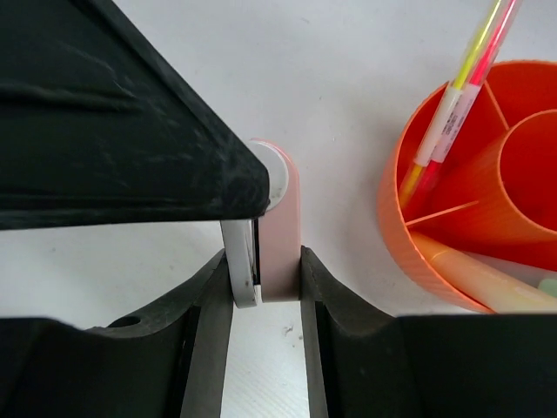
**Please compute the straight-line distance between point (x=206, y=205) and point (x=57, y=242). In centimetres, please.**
29.7 centimeters.

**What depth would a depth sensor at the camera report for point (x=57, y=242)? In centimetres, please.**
30.7 centimeters.

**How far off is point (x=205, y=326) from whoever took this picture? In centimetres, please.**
6.9 centimeters.

